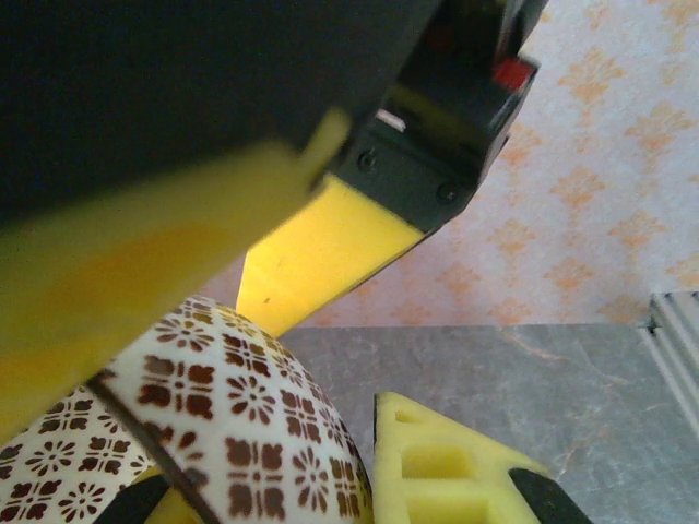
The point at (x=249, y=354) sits 6.9 cm from the camera.
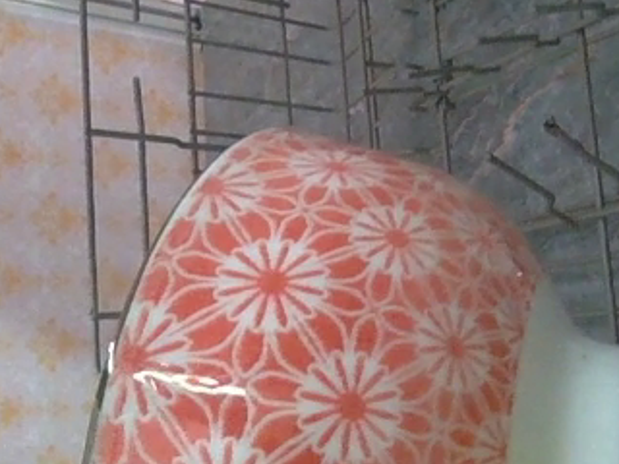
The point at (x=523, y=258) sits 10.6 cm from the camera.
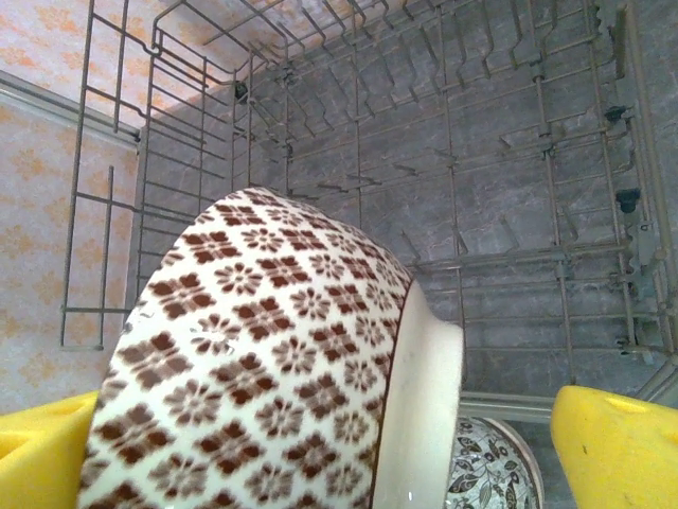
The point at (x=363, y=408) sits 8.0 cm from the camera.
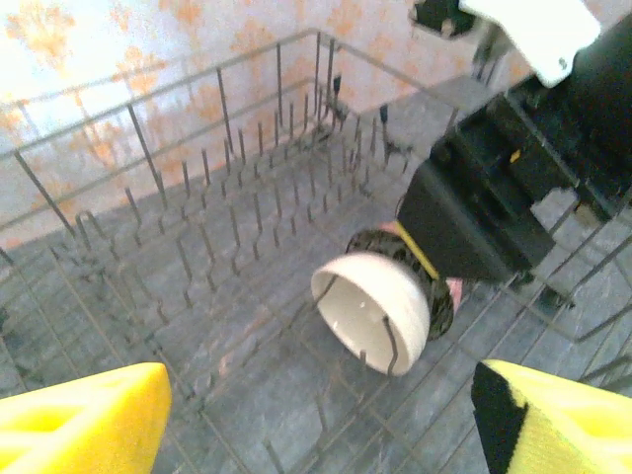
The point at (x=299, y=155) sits 59.1 cm from the camera.
